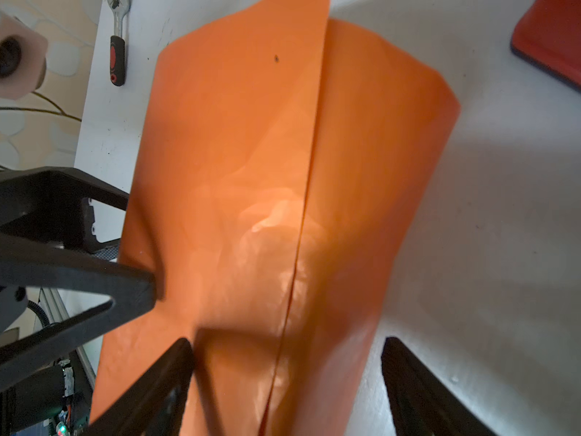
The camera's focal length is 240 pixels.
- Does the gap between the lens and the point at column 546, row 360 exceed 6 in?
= no
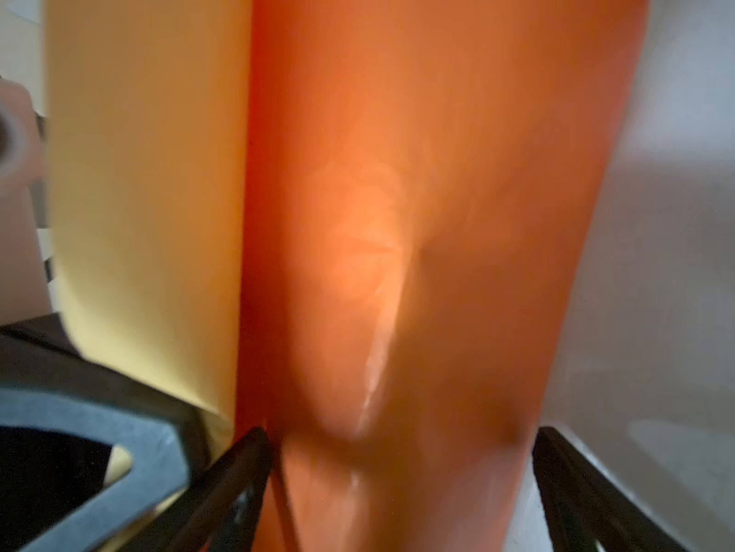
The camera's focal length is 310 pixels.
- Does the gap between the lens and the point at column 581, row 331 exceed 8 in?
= no
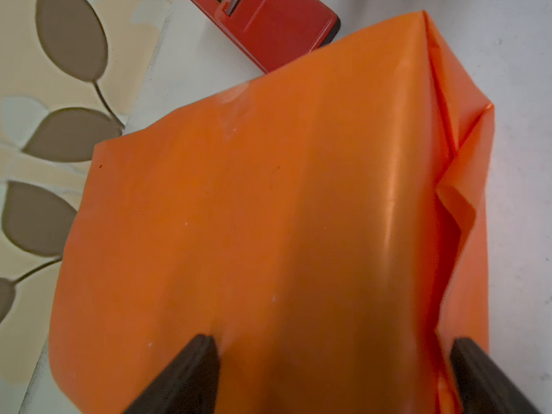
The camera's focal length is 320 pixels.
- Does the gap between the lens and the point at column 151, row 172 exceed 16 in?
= no
